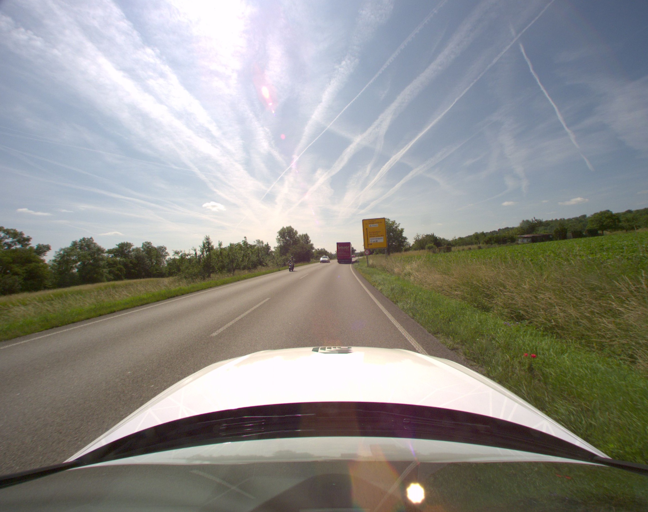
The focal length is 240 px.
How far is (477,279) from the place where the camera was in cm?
707

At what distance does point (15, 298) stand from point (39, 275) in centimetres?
30

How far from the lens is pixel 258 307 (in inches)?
291

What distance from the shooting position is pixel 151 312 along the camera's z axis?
282 inches

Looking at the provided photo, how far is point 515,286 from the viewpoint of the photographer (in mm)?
5699

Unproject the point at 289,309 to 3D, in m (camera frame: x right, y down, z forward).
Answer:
(-1.11, 1.54, 6.86)

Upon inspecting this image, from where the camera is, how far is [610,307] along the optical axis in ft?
14.3

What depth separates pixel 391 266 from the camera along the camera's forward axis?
1928 centimetres

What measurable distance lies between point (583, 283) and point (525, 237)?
65.4 meters

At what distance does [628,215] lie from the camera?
79225 mm

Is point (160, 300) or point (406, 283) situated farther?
point (406, 283)

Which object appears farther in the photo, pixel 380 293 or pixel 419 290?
pixel 380 293

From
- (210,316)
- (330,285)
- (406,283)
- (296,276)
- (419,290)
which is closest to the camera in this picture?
(210,316)

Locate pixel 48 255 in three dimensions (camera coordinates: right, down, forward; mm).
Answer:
(-3506, 15, 3036)

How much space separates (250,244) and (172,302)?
5525cm

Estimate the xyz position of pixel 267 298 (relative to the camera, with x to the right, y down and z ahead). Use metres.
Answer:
(-2.21, 1.58, 8.83)

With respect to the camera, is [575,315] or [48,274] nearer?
[48,274]

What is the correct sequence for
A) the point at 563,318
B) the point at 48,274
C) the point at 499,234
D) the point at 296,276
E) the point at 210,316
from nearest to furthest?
the point at 48,274
the point at 563,318
the point at 210,316
the point at 296,276
the point at 499,234

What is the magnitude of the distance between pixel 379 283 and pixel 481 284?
5.62 meters

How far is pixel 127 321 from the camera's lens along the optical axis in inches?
243

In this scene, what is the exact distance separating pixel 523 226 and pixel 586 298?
69.9 meters

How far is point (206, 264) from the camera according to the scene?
23294 millimetres

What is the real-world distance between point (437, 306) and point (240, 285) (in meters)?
11.1
